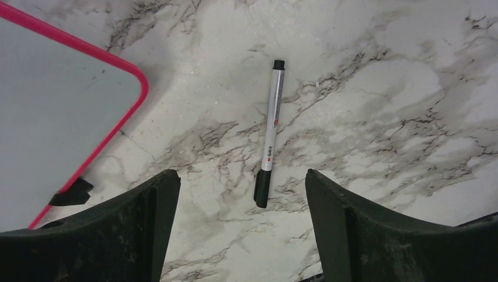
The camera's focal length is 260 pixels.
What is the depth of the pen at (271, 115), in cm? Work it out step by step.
Real size ≈ 14.0 cm
Edges: (259, 207), (280, 59)
Apparent size = √((280 − 259)² + (207 − 59)²) = 149 px
Distance from the camera = focal length × real size ÷ apparent size = 260 × 14.0 ÷ 149 = 24.4 cm
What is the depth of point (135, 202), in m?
0.09
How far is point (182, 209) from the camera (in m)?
0.27
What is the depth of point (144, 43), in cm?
21.4
